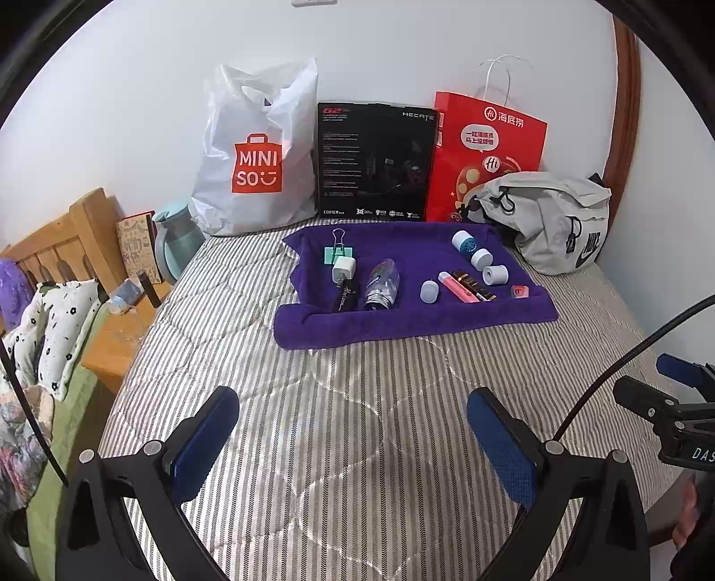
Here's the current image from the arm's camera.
closest to cam between pixel [329, 511] and pixel [153, 135]? Tell me briefly.

Depth-wise, of pixel [329, 511] and pixel [153, 135], the nearer is pixel [329, 511].

How far from the camera would you say pixel [368, 149] is? Tell me briefly.

In this image, the depth of pixel [368, 149] is roughly 42.7 cm.

From the camera, how far is pixel [342, 318]? Tell me briefly.

The depth of pixel [342, 318] is 29.0 cm.

Camera distance of pixel [358, 477]? Tell me briefly.

Pixel [358, 477] is at a depth of 20.4 cm.

From the camera, how far is pixel [348, 517]? Tell me briefly.

Pixel [348, 517] sits 17.8 cm from the camera.

How far is it from pixel [358, 477] over to pixel [256, 362]? Tell me briefly.

The direct distance between pixel [358, 477] and pixel [256, 362] works out to 16.4 cm.

I'd like the distance from the camera to pixel [256, 362]. Tell me briefly.

Measured from the camera, pixel [256, 362] is 28.9 cm away.

How far is pixel [348, 517] from pixel [329, 511]? Tell me briefly.

The distance from pixel [348, 517] to pixel [329, 511] is 1.7 cm.

